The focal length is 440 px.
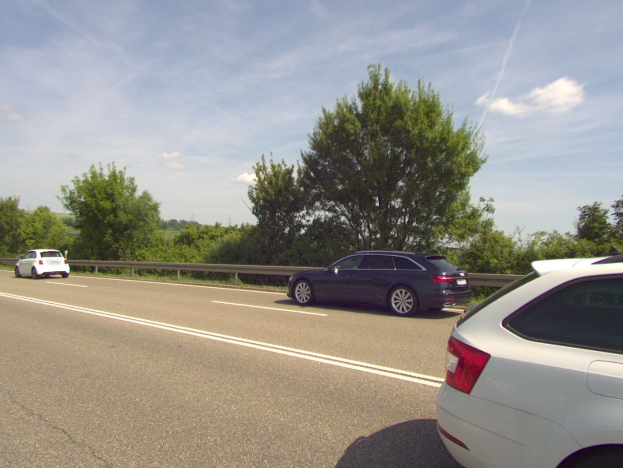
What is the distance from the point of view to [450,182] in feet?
53.9

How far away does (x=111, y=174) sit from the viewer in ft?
105

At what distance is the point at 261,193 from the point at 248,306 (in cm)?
898

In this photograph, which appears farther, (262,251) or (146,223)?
(146,223)

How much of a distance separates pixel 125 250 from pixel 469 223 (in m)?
22.4

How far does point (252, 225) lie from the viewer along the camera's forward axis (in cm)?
2333

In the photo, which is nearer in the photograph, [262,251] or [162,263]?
[262,251]

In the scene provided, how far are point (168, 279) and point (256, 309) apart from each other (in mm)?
12116

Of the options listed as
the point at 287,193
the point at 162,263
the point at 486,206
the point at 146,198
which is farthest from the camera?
the point at 146,198

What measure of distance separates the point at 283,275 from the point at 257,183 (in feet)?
21.2

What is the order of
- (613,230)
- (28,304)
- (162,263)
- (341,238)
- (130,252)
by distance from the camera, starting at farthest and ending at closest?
(130,252) → (162,263) → (341,238) → (613,230) → (28,304)

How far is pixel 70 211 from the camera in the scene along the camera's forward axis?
30314mm

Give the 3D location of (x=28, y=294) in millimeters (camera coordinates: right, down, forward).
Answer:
(-10050, 2070, 15264)

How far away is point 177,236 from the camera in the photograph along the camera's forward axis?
26355mm

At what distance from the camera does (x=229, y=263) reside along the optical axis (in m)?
21.6

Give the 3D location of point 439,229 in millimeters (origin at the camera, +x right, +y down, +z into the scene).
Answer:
(4535, -139, 15883)

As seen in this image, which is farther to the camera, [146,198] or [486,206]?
[146,198]

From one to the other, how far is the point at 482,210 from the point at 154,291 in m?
12.2

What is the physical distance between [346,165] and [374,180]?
1478 millimetres

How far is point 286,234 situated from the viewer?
70.1 feet

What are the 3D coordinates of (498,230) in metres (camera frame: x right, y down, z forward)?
(6.10, -0.12, 14.76)

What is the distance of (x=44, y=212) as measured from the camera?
4204 centimetres

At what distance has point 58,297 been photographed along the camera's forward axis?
1416 centimetres
